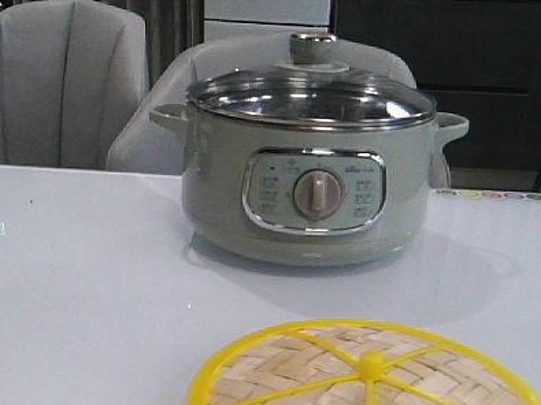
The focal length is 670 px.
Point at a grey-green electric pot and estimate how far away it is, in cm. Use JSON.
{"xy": [310, 149], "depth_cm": 55.1}
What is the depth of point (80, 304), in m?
0.55
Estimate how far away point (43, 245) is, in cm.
65.5
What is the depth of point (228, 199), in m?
0.59
